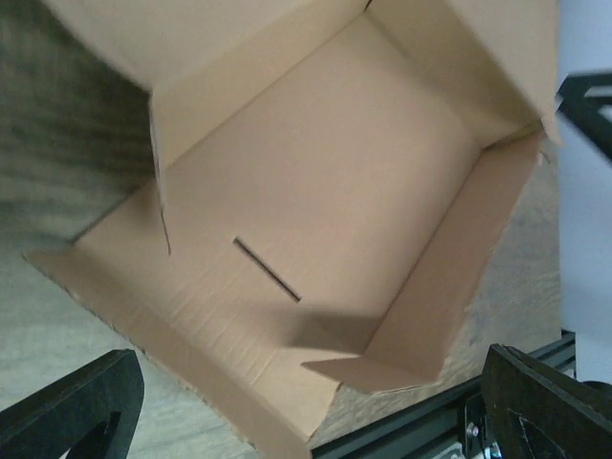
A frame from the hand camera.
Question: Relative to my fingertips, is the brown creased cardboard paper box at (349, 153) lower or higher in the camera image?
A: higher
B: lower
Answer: A: higher

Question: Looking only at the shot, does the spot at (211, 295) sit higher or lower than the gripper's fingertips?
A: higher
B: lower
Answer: A: higher

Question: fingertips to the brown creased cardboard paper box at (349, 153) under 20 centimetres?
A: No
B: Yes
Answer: A: No

